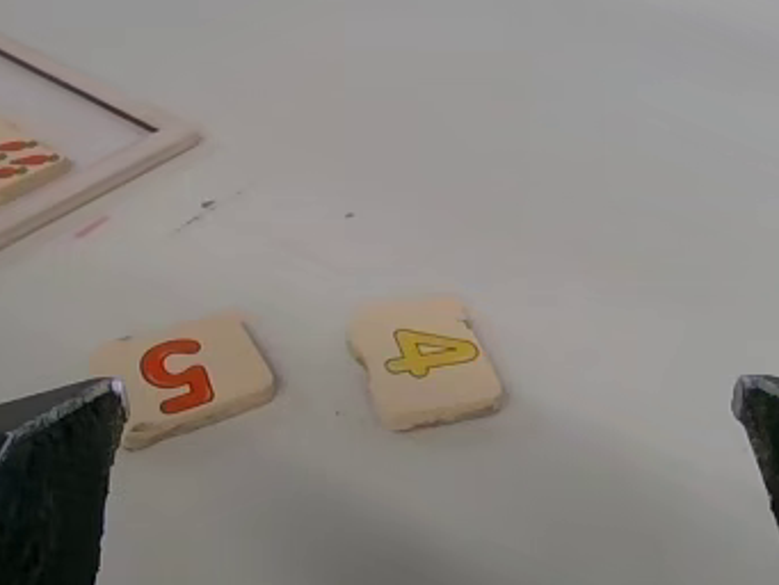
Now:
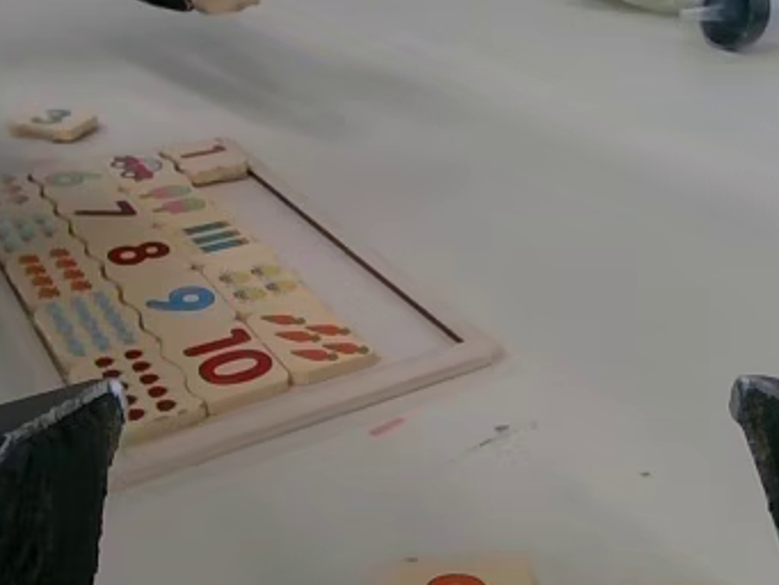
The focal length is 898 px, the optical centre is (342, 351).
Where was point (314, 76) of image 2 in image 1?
out of view
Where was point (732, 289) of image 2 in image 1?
[417, 31]
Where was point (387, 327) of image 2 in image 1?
[77, 132]
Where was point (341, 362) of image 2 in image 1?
[32, 174]
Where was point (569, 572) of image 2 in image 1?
[282, 315]
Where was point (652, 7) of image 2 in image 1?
out of view
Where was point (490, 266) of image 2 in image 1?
[178, 53]
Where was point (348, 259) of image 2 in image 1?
[27, 73]
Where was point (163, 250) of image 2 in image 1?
out of view
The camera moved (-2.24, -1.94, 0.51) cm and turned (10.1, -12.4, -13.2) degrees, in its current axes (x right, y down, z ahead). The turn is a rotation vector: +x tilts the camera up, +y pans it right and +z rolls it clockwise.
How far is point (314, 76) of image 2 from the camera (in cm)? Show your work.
Match in image 1: out of view, so can't triangulate
Depth: about 49.0 cm
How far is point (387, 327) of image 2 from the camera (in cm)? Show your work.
Match in image 1: (77, 132)
Lens distortion: small
With the camera's turn undone = (77, 132) rotated by (-10.1, 12.4, 13.2) degrees = (317, 269)
Shift in x = 317 - 387 = -70 px
Pixels from centre = 317 - 342 = -25 px
Depth = (focal length * move right - pixels from centre * move ahead) / shift = (898 * (-2.24) - (-25) * 0.51) / (-70) = (-2011.52 - (-12.75)) / (-70) = -1998.77 / (-70) = 28.6 cm
